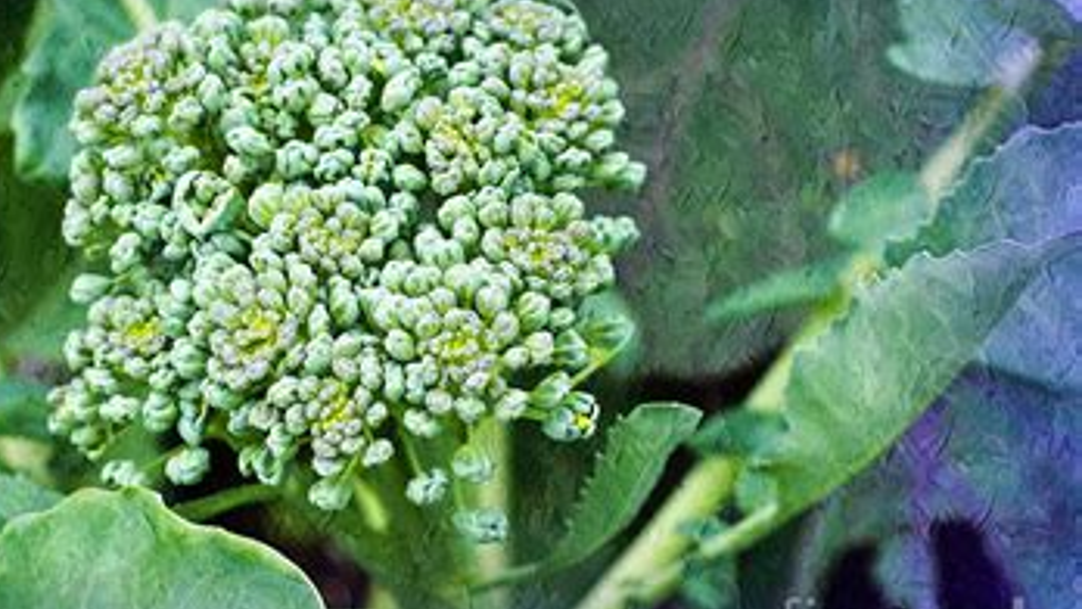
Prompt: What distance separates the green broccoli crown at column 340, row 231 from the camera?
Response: Approx. 43.4 centimetres.

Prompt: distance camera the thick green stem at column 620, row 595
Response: Approx. 45.0 centimetres.

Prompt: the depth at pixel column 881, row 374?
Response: Approx. 43.9 centimetres.

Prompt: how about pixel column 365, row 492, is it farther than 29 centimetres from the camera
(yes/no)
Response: Yes.

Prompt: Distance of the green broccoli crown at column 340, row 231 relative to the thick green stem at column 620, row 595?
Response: Approx. 6.9 centimetres.

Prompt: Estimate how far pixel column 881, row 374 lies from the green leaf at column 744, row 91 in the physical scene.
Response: Approx. 4.8 centimetres.

